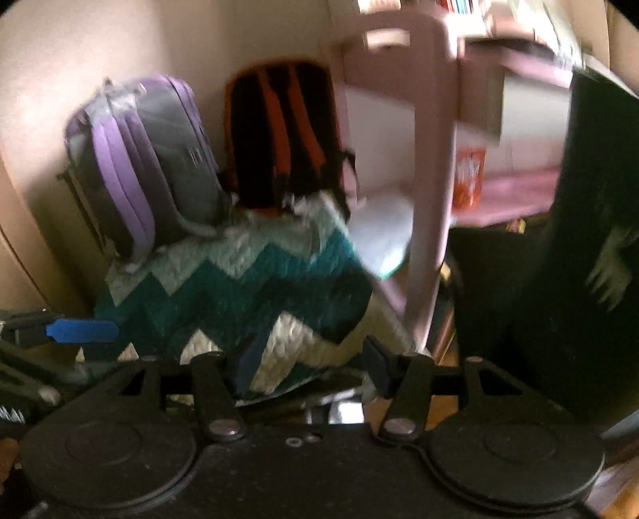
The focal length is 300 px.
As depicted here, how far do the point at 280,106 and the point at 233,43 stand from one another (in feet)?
0.70

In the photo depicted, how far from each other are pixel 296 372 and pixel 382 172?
0.62m

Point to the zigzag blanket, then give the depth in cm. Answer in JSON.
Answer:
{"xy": [240, 288], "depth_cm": 52.7}

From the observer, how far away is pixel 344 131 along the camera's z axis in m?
0.66

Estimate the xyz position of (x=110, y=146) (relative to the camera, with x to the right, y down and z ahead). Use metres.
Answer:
(-0.396, -0.240, 0.432)

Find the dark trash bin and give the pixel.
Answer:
[579, 240]

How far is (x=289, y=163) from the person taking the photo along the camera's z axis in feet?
2.12

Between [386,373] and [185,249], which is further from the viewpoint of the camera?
[185,249]

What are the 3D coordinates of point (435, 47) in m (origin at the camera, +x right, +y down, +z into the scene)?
(0.127, -0.238, 0.229)

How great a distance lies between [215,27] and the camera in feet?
1.62

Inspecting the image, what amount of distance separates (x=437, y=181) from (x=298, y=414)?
622mm

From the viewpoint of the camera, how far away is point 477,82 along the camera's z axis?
227 millimetres

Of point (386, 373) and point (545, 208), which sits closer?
point (386, 373)

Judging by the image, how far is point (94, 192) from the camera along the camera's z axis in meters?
0.49

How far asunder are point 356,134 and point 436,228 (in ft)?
1.54

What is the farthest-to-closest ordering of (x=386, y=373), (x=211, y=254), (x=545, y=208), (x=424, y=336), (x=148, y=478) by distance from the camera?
(x=545, y=208), (x=211, y=254), (x=424, y=336), (x=386, y=373), (x=148, y=478)

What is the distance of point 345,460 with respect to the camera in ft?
0.16

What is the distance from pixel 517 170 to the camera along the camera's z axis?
89.4 centimetres

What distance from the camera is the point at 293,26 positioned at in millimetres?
530
